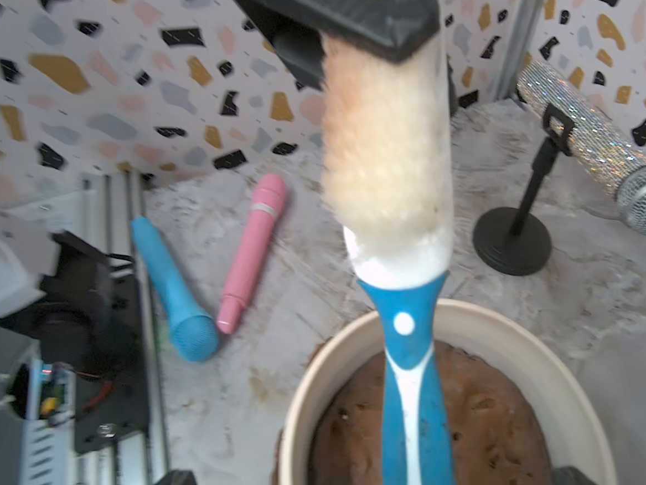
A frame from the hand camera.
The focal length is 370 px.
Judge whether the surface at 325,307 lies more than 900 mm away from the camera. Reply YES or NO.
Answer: NO
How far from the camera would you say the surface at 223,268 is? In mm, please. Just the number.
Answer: 531
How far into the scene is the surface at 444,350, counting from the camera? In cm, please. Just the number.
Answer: 30.4
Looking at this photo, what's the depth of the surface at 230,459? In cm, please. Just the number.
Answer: 38.0
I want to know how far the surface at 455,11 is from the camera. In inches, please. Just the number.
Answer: 25.6
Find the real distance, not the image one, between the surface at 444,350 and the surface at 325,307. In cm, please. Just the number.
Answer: 20.2
